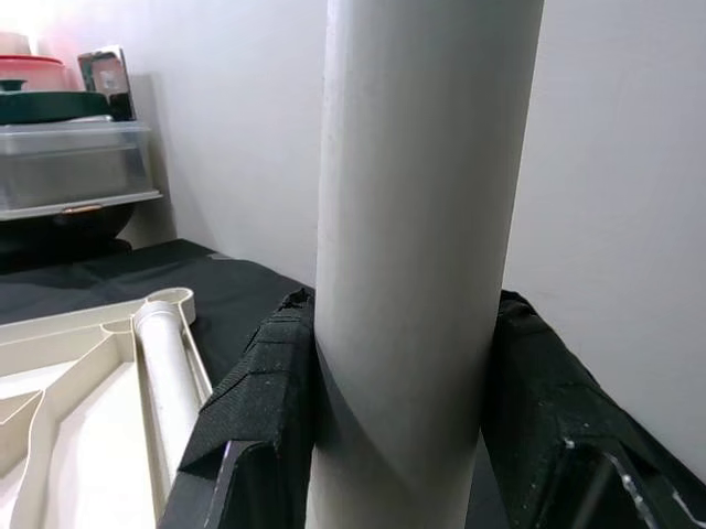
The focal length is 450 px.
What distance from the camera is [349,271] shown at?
2.78 inches

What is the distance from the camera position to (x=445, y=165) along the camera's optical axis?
65mm

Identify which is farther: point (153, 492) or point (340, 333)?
point (153, 492)

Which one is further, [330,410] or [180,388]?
[180,388]

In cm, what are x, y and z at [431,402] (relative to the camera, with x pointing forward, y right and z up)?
(7.4, 1.3, -2.3)

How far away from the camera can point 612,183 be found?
0.37 metres

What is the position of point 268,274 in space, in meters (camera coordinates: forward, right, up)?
(0.682, -0.131, -0.019)

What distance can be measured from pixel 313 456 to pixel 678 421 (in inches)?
16.33

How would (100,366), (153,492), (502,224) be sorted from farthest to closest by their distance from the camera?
(100,366)
(153,492)
(502,224)

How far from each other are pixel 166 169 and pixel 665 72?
0.79 meters

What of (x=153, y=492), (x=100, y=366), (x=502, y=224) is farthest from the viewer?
(x=100, y=366)

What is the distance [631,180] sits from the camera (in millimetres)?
363

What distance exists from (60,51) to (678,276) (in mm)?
1232

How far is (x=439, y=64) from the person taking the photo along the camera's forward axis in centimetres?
6.2

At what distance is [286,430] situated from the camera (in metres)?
0.06

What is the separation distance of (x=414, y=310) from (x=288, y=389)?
22 millimetres

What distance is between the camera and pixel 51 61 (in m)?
0.94

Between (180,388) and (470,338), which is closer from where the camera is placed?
(470,338)

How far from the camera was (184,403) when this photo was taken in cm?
33.6

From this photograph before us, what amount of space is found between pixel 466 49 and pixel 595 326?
41.2cm

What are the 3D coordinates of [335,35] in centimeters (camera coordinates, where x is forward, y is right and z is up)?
(6.7, -0.3, 3.4)

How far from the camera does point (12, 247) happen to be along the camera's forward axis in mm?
775
